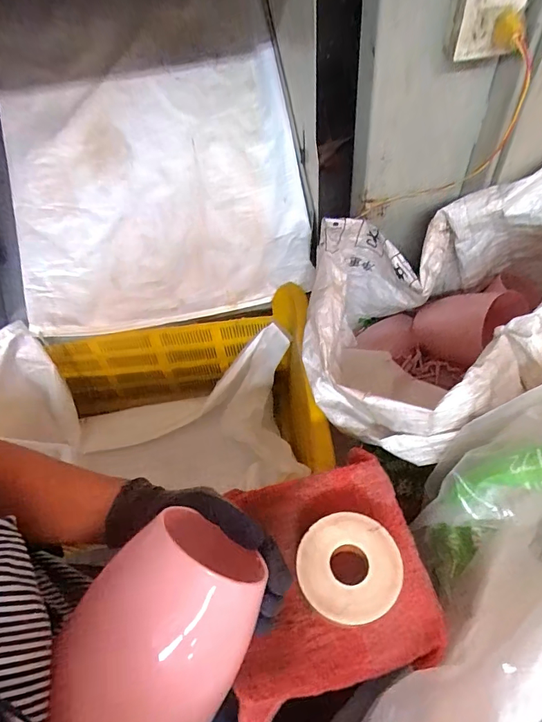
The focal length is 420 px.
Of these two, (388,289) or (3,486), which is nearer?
(3,486)

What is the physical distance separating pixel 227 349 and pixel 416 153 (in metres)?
0.511

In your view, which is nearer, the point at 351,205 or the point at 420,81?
the point at 420,81

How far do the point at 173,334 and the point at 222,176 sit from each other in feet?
1.096

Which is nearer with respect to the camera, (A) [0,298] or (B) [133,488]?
(B) [133,488]

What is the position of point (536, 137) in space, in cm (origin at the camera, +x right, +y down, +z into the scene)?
(41.8, -34.9, 67.7)

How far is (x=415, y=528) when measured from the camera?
1.690ft

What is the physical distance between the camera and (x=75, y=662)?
0.933ft

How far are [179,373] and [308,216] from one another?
1.426ft

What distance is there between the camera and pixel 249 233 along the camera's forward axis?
34.49 inches

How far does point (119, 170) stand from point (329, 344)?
1.989ft

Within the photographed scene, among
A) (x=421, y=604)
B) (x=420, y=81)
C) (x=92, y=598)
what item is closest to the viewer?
(x=92, y=598)

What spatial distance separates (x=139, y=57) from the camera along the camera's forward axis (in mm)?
849

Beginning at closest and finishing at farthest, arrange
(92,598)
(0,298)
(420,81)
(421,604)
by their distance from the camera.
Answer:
(92,598)
(421,604)
(420,81)
(0,298)

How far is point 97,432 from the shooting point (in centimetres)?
94.6

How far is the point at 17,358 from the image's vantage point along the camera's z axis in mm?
836

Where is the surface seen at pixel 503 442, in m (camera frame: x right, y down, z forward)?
(0.248, 0.088, 0.439)

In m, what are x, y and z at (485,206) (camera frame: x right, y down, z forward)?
(0.353, -0.251, 0.704)

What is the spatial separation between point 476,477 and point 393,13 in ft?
1.993

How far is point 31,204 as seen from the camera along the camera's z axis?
0.882 metres

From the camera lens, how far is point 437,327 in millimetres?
835

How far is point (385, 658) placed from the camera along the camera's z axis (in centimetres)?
37.1

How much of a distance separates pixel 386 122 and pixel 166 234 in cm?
44.7
